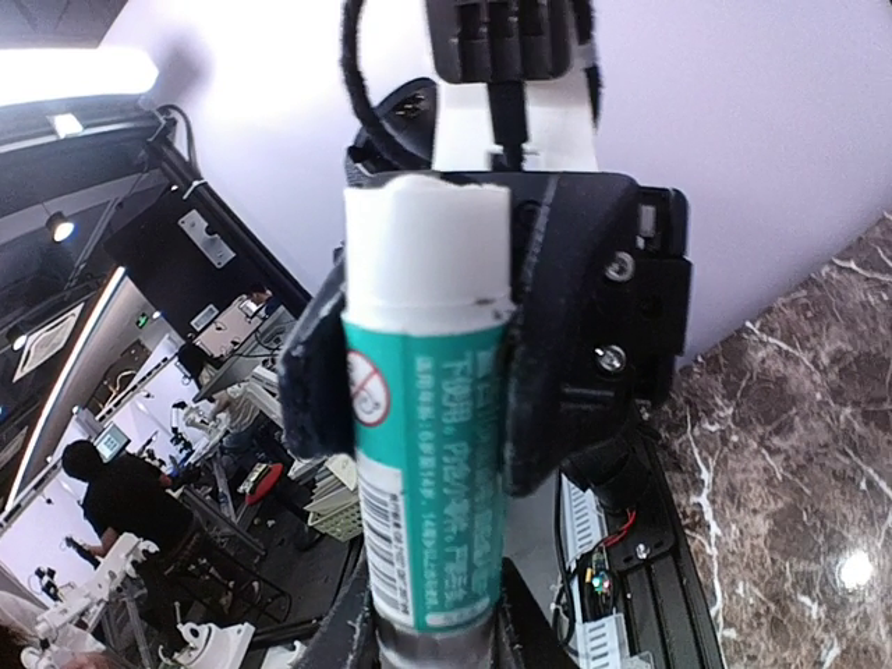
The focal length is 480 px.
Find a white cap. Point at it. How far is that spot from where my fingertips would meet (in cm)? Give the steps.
Where the fingertips would meet: pixel (435, 577), depth ≈ 9.4 cm
White cap: pixel (428, 240), depth ≈ 5.8 cm
Forward = object depth - fingertip depth = 5.8 - 9.4 = -3.6 cm
Right of the fingertips ≈ -0.1 cm
Down from the fingertips ≈ -6.4 cm
Distance = √(forward² + right² + down²) = √((-3.6)² + (-0.1)² + (-6.4)²) = 7.3 cm
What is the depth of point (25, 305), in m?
3.384
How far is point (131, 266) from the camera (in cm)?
66.7
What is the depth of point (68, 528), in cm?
224.5
